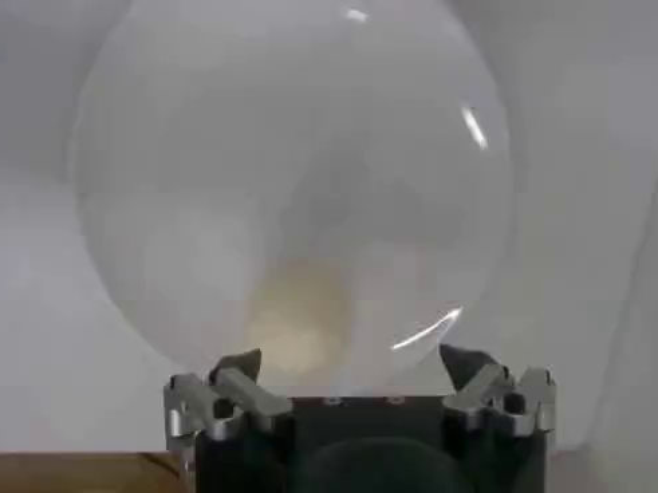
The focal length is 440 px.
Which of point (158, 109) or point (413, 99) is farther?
point (413, 99)

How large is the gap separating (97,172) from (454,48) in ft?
0.85

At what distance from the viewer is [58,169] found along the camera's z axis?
0.926ft

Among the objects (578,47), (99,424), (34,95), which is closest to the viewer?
(34,95)

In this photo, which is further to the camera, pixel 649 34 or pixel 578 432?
pixel 578 432

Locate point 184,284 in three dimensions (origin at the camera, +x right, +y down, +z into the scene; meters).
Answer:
(-0.102, 0.027, 0.309)

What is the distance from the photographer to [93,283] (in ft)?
0.98

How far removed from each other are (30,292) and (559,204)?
0.42 metres

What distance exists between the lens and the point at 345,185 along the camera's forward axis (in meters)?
0.33

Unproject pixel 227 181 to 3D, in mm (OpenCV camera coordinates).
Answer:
(-71, -45, 308)

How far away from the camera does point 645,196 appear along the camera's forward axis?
41.3 centimetres

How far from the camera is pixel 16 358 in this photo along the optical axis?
0.29 m

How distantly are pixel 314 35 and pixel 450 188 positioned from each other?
0.503 ft

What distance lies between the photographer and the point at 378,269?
1.141 ft

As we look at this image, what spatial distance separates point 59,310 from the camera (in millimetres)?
294

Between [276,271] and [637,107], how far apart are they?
35.8cm

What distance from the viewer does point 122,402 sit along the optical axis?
0.31m

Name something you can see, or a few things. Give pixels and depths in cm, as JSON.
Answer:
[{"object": "bun", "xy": [298, 322], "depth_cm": 33.5}]
